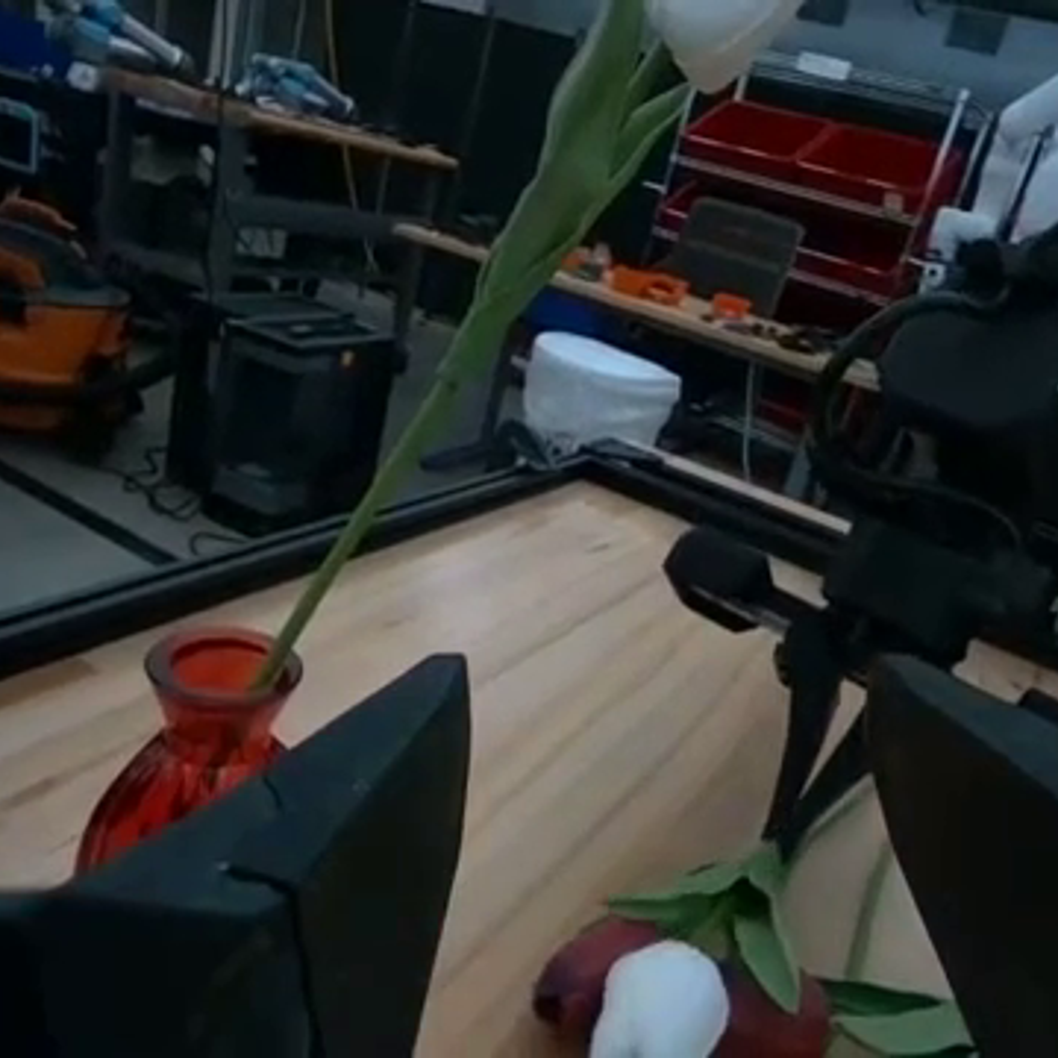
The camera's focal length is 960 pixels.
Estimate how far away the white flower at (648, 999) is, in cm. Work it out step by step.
Actual size ≈ 3.7 cm
Opposite edges: (603, 999), (727, 999)
Apparent size = 727 - 603 = 124 px
Distance from the camera = focal length · actual size / apparent size = 960 · 3.7 / 124 = 28.6 cm
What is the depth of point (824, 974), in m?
0.35
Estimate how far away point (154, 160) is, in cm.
358.3
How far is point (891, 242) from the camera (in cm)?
355.4
